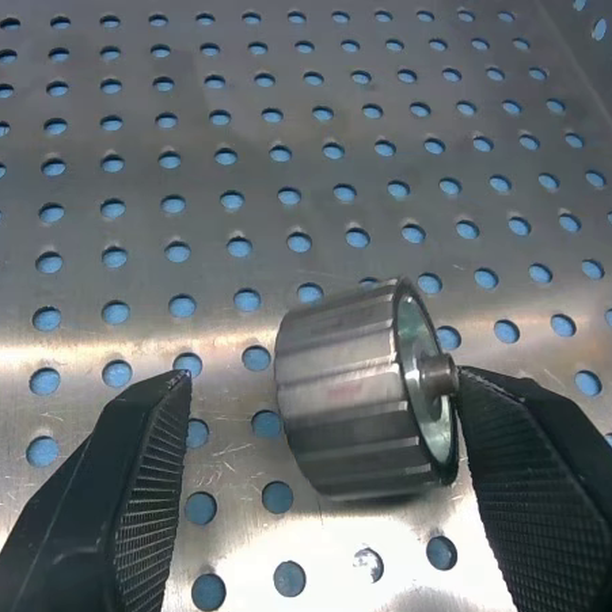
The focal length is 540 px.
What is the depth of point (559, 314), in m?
0.154
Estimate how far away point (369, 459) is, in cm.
10.0
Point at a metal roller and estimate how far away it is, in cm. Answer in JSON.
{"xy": [365, 376], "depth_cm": 9.7}
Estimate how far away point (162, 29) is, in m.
0.200
